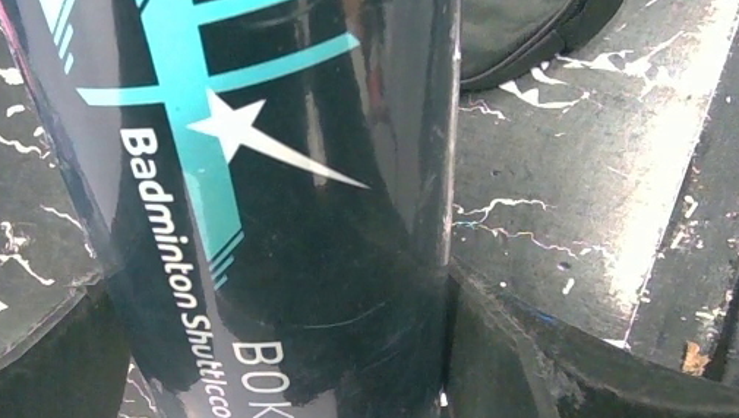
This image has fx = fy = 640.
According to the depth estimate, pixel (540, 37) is 26.4 cm from the camera.
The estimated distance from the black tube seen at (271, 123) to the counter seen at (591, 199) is 22.7 cm.
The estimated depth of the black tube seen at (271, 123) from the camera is 7.7 cm.
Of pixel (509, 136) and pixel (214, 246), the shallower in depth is pixel (214, 246).
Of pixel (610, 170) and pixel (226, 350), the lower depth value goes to pixel (226, 350).
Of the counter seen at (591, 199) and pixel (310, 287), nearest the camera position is pixel (310, 287).
